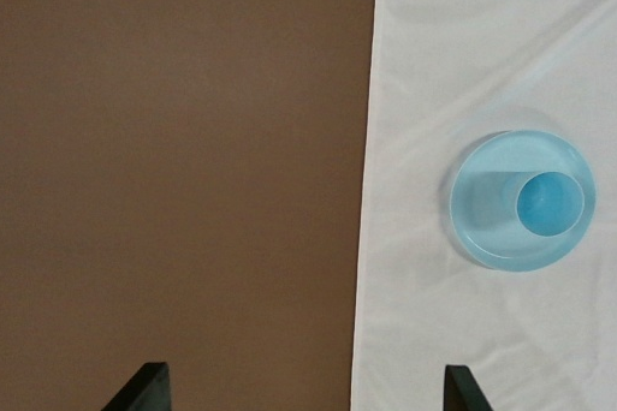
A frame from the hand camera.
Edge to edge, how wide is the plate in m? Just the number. 0.189
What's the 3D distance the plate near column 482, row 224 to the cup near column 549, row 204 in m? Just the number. 0.083
